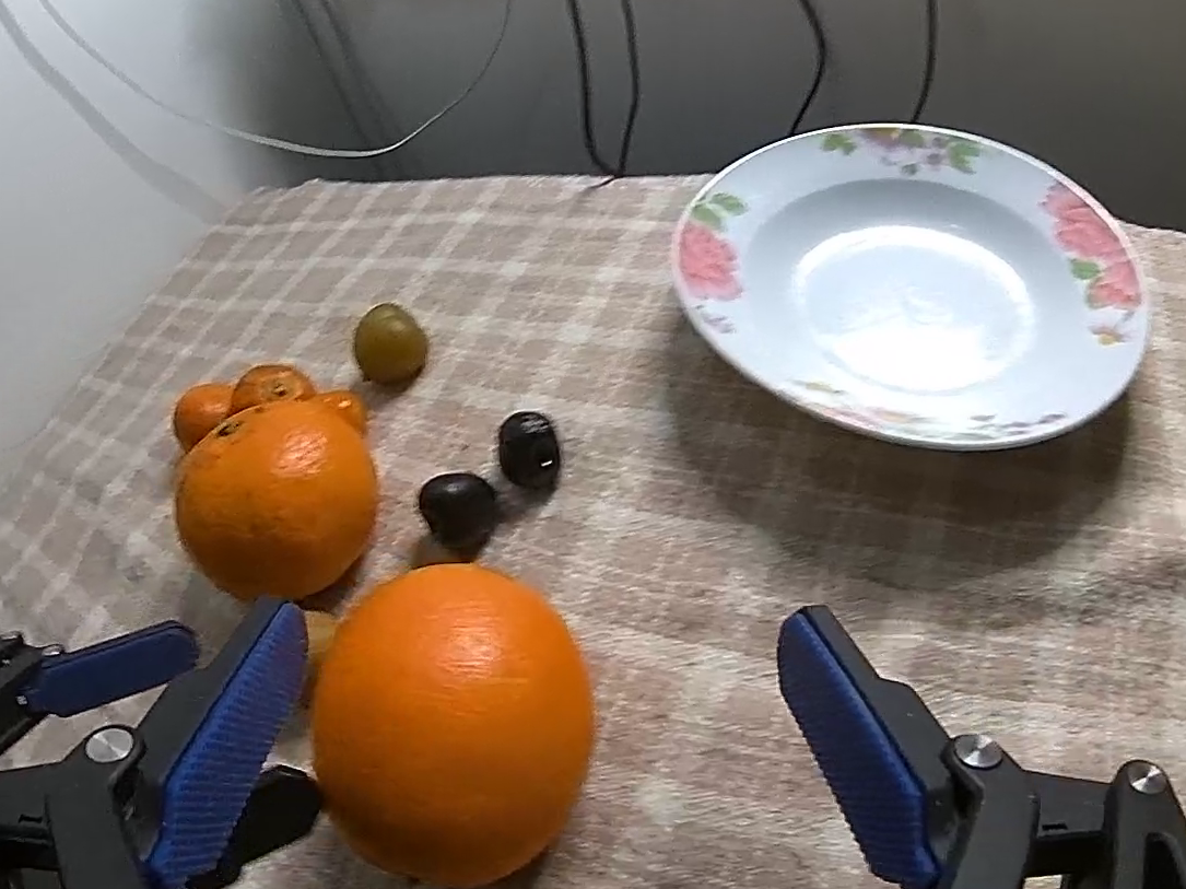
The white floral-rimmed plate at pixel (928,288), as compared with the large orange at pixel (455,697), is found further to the right in the image.
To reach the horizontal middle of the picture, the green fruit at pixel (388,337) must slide right.
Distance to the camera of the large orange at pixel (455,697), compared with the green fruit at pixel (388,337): closer.
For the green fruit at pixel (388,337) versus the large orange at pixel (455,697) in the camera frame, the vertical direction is up.
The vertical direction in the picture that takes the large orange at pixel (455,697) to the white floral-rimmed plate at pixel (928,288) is up.
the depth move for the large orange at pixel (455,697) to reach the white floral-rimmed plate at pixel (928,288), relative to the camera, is farther
